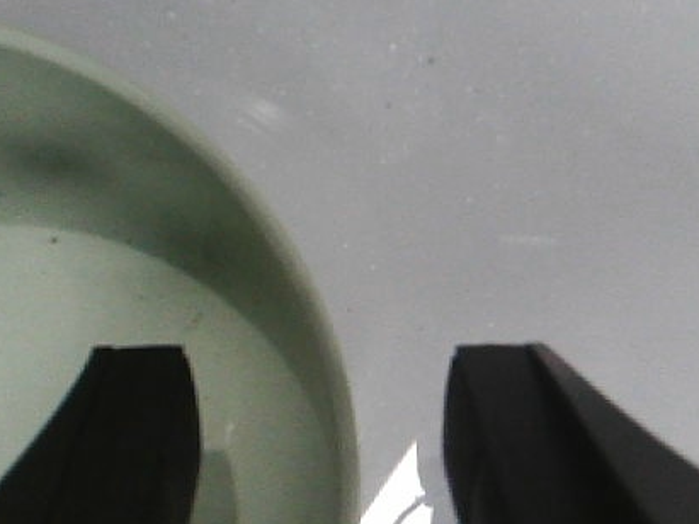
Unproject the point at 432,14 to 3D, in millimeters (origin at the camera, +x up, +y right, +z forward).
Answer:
(50, 17, 166)

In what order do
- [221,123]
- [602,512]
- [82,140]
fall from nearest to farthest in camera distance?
[602,512]
[82,140]
[221,123]

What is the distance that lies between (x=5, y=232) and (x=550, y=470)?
13.0 cm

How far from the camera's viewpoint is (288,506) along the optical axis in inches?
6.65

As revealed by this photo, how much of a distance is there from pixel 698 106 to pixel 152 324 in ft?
0.38

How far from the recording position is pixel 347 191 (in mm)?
172

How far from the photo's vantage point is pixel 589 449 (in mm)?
92

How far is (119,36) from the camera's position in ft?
0.56

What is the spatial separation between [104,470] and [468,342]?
9.8cm

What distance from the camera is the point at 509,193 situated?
0.559ft

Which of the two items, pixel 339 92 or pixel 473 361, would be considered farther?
pixel 339 92

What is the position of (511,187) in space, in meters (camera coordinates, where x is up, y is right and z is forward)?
(0.015, 0.032, 0.170)

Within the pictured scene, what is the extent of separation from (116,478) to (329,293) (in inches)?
3.60

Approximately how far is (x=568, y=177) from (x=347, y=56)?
5.0 centimetres

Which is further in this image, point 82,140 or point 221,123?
point 221,123

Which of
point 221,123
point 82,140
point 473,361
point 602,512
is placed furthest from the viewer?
point 221,123

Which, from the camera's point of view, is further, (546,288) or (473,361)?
(546,288)

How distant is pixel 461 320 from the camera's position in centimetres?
17.5

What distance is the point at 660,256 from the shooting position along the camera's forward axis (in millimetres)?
170

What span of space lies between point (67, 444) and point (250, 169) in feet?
0.30

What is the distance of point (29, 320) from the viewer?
0.583 ft

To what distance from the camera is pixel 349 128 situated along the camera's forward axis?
6.72 inches

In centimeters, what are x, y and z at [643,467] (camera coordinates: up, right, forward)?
(-2.0, 2.9, 8.7)
